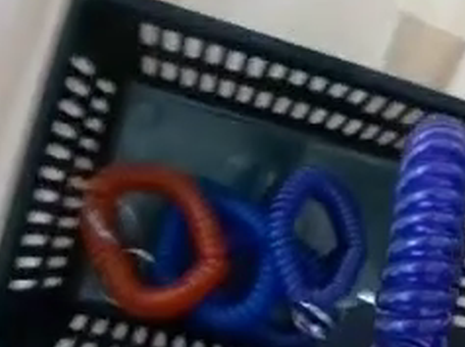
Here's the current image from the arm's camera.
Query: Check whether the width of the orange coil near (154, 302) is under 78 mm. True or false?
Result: True
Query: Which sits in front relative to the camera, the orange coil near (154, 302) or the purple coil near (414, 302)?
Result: The purple coil
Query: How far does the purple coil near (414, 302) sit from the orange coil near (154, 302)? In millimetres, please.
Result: 150 mm
